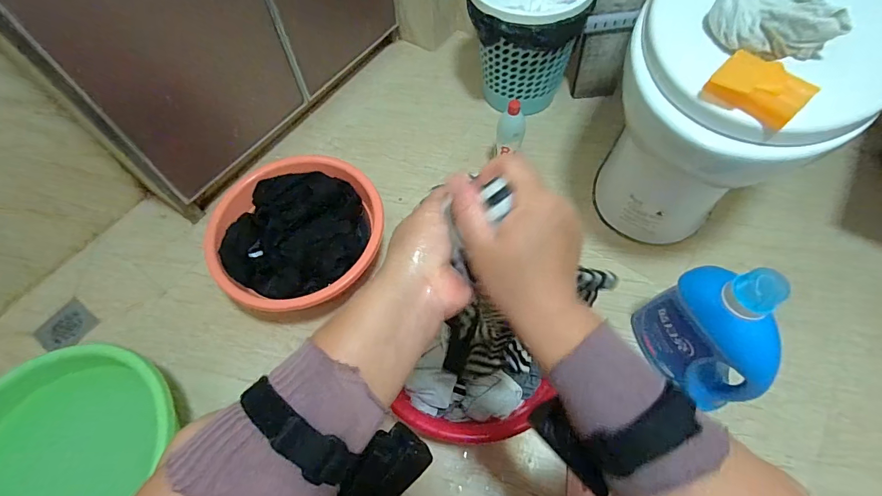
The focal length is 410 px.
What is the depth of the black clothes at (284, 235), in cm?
84.2
